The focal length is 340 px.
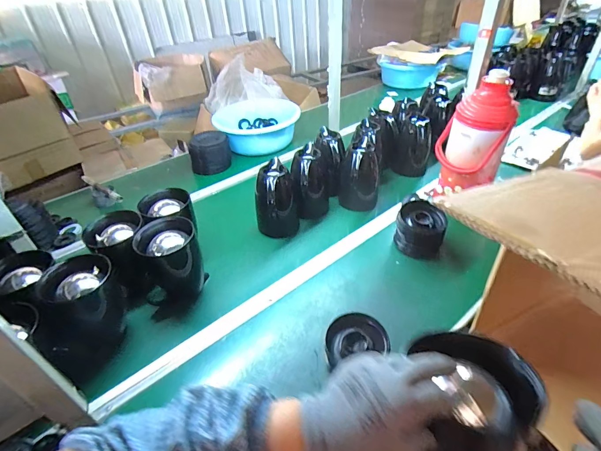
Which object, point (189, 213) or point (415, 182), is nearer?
point (189, 213)

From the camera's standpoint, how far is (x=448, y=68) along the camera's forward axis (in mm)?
2189

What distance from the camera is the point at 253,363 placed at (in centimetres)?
70.4

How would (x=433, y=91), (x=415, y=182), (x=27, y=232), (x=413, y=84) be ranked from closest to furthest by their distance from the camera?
(x=27, y=232)
(x=415, y=182)
(x=433, y=91)
(x=413, y=84)

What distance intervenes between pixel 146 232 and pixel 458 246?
0.769m

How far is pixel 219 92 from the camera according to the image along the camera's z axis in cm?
214.4

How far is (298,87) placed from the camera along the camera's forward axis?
2203mm

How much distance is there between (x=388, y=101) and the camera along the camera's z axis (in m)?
1.785

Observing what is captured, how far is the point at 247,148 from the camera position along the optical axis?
4.693ft

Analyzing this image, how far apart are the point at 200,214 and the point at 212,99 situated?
1.333 meters

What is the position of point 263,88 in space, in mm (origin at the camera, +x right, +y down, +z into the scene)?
(-233, -857, 2117)

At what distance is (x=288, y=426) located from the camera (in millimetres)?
290

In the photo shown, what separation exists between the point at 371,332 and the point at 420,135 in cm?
74.7

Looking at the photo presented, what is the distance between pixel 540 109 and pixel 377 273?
170.0 cm

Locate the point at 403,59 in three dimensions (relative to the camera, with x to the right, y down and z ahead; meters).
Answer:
(0.594, -0.953, 1.942)

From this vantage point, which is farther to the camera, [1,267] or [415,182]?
[415,182]

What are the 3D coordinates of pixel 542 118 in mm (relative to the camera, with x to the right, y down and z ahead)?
(1224, -543, 1709)

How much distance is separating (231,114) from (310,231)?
3.024 ft

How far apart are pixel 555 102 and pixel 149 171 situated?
82.75 inches

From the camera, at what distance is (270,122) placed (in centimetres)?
163.6

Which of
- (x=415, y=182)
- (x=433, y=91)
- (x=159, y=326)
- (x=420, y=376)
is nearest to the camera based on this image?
(x=420, y=376)

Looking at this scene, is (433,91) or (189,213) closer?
(189,213)

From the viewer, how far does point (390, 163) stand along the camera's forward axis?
1250mm
